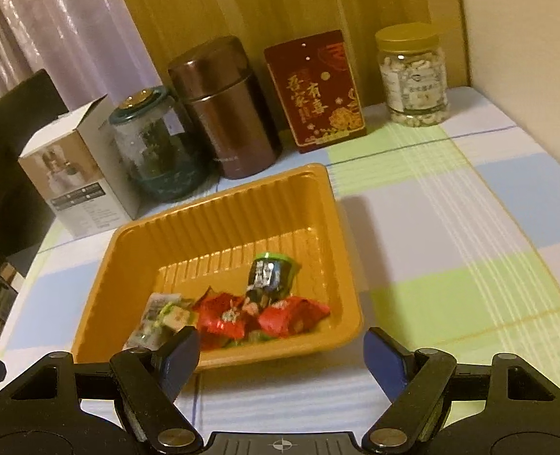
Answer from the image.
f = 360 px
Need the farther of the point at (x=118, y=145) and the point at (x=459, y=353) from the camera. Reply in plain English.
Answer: The point at (x=118, y=145) is further.
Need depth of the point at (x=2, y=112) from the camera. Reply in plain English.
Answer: Its depth is about 23.8 inches.
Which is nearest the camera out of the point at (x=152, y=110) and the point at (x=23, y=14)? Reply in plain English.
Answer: It looks like the point at (x=152, y=110) is nearer.
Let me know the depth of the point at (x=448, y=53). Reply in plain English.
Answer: It's about 20.2 inches away.
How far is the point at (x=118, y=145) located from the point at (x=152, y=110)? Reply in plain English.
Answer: Estimated: 3.2 inches.
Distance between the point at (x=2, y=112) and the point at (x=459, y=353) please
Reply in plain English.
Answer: Around 36.3 inches, point to point.
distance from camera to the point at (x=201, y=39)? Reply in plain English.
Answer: That's 19.2 inches.
